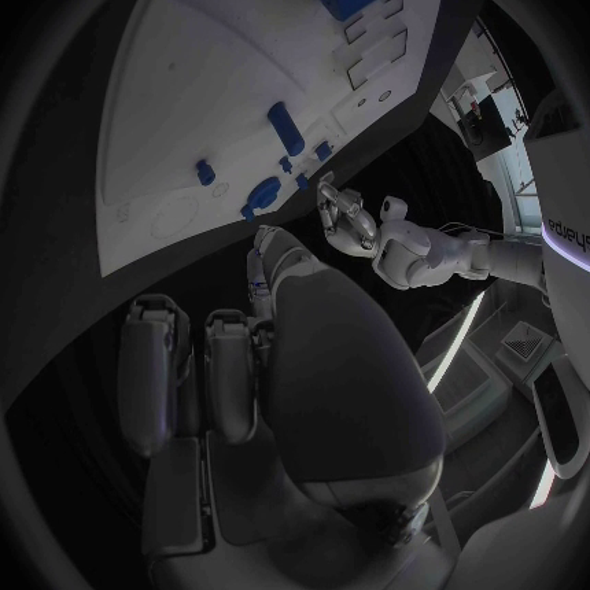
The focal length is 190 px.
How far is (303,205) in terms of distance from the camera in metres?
0.64

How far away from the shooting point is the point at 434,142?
0.97 metres

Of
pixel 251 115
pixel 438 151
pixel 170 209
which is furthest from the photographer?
pixel 438 151

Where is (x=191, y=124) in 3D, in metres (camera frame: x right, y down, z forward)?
(-0.066, -0.087, 0.087)

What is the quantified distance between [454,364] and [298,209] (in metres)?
2.55

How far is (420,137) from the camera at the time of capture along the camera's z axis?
0.97 metres

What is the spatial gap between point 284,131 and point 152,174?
0.10 m

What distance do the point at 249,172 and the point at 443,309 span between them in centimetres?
146.7

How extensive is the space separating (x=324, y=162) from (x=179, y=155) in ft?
1.12

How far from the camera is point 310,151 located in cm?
25.6

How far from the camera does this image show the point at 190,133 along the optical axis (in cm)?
9.3

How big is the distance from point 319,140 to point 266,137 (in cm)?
12.1

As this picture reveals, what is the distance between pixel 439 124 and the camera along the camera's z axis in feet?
3.14

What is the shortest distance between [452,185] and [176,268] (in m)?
1.70

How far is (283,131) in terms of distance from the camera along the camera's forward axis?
12.7 centimetres

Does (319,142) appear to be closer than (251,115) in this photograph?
No

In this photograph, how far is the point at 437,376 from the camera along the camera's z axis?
51.45 inches

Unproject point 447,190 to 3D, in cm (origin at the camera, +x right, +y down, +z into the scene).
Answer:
(113.1, -63.4, 100.2)

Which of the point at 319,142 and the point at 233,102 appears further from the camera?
the point at 319,142

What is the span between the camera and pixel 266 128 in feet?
0.47

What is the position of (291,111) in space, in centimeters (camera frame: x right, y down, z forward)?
(-0.4, -13.5, 13.8)

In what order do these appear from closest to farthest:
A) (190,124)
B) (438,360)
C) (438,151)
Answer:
(190,124)
(438,151)
(438,360)
